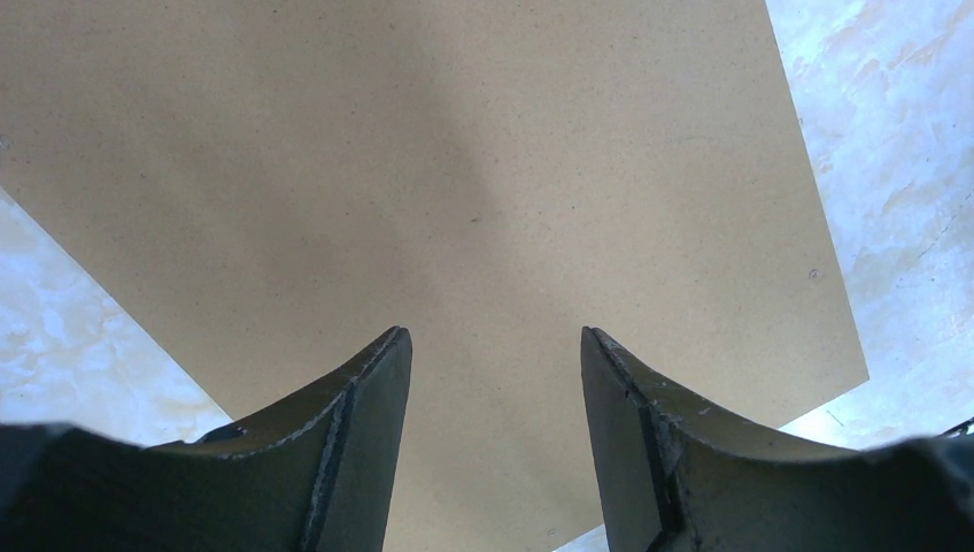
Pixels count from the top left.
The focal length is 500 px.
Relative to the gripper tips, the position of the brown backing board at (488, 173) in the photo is higher.
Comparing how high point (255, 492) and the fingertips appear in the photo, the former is lower.
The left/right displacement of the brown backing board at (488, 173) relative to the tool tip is 0.3 centimeters left.
